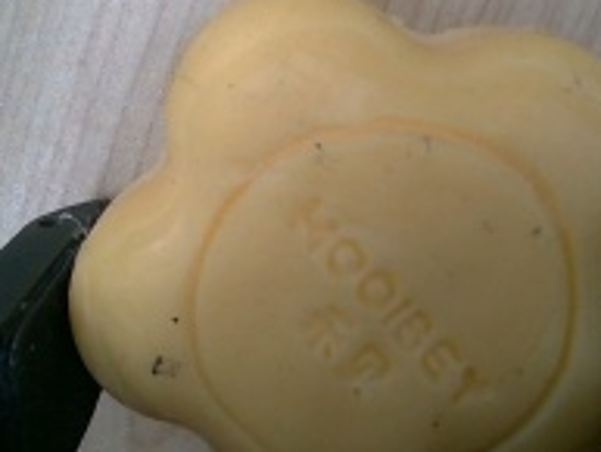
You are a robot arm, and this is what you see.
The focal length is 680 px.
Could you estimate how far the surface at (x=7, y=428) is from the camera, in centimetres? 6.3cm
Could you estimate how far the surface at (x=235, y=288) is from the camera, in centimetres? 6.1cm
Could you estimate how far the yellow flower-shaped soap bar seen at (x=359, y=275) is from the camera, in centimetres? 6.0cm
Could you estimate how far the surface at (x=119, y=444) is from the camera, in centimetres? 10.8cm
Could you estimate how far the surface at (x=194, y=297) is from the camera, in centimetres? 6.1cm
Could you estimate how far the surface at (x=203, y=331) is from the camera, in centimetres? 6.1cm
